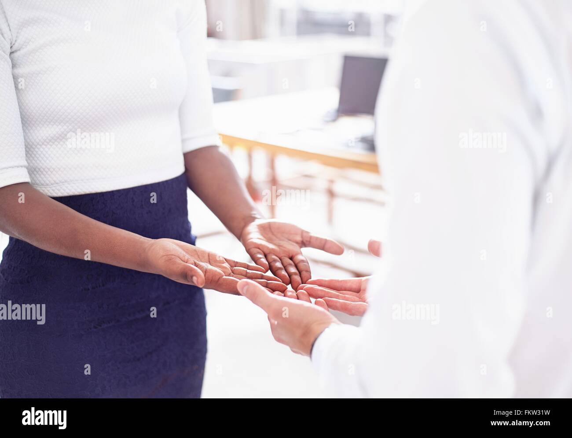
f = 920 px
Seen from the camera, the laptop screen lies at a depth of 3.4m.
